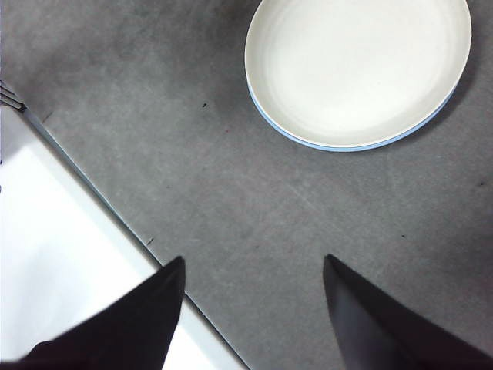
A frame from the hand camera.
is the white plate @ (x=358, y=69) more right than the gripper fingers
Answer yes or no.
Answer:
yes
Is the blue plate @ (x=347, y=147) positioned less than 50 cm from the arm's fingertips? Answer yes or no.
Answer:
yes
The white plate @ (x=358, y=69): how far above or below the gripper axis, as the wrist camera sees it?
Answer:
In the gripper's frame, the white plate @ (x=358, y=69) sits relative to its pointing line, up or down, at 5.3 cm up.
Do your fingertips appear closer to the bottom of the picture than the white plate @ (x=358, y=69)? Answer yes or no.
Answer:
Yes.
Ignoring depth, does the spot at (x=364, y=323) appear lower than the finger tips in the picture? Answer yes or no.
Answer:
Yes.
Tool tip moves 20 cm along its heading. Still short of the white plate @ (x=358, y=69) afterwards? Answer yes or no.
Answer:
yes
